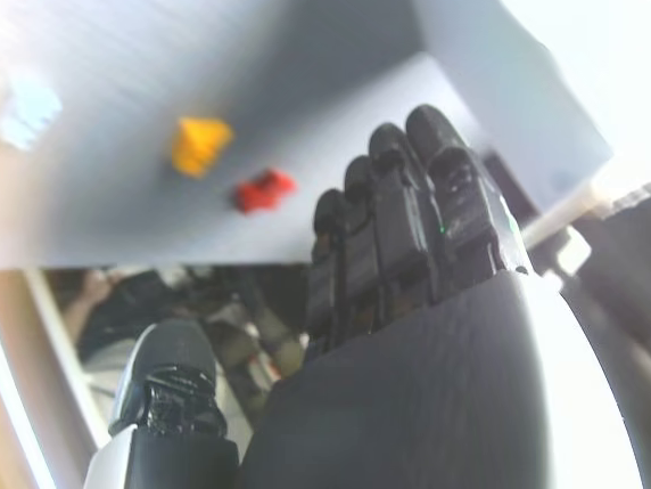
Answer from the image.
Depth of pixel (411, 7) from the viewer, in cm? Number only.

25.7

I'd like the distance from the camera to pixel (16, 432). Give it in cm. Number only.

42.7

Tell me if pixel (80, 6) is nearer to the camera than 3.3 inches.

No.

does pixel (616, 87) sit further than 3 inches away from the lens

Yes.

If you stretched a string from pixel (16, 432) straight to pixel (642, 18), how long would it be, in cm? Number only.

62.3

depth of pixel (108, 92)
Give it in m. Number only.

0.205

